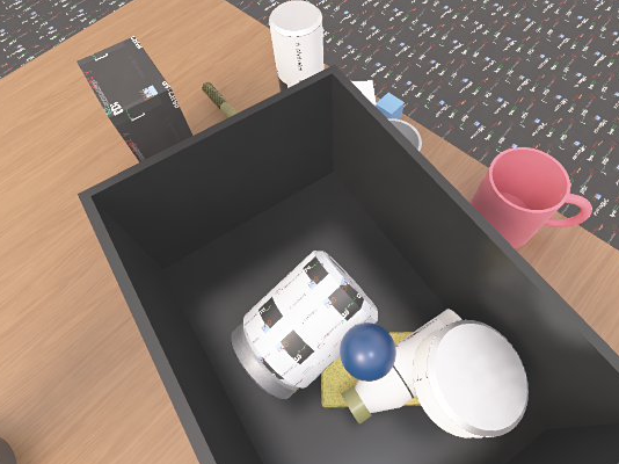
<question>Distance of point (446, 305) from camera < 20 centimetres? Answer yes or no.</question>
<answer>no</answer>
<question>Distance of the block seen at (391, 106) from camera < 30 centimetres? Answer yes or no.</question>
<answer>no</answer>
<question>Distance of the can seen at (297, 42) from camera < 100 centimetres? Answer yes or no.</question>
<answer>yes</answer>
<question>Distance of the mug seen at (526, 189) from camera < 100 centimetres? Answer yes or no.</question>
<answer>yes</answer>
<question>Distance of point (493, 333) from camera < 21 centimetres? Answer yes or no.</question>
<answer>no</answer>
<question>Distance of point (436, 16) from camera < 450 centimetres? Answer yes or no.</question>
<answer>yes</answer>
